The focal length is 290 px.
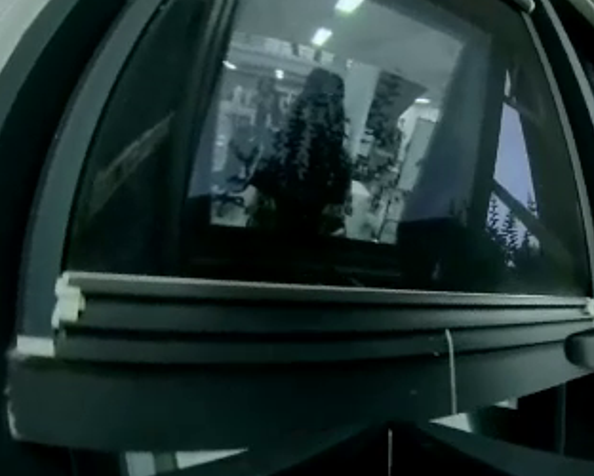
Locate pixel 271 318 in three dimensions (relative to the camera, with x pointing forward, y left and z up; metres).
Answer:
(0.216, 0.021, -0.060)

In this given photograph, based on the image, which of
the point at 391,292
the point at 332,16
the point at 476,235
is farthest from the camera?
the point at 332,16

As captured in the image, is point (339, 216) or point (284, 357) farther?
point (339, 216)

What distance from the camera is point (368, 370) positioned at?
215 mm

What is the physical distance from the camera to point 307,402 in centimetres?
20.2

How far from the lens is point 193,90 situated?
0.902 feet

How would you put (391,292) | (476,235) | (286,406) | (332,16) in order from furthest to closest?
(332,16), (476,235), (391,292), (286,406)

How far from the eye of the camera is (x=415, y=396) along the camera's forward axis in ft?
0.70

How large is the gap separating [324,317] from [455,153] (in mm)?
260

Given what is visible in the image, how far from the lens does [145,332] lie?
0.20m

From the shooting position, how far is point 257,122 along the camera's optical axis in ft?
0.91

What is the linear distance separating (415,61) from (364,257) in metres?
0.30

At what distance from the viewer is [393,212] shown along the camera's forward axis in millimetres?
277

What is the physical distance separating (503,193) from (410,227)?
16.6cm

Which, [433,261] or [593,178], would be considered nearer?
[433,261]

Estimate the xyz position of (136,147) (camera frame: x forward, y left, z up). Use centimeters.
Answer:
(24.9, 14.1, 7.8)

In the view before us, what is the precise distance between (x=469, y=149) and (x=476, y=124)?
53 mm

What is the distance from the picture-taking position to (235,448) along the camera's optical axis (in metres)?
0.19

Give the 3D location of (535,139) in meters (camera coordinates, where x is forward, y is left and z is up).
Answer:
(0.356, -0.372, 0.178)

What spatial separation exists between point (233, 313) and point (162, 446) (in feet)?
0.37

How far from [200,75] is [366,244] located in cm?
23.4

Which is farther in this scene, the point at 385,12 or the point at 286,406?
the point at 385,12

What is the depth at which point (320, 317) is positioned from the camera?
22.2cm
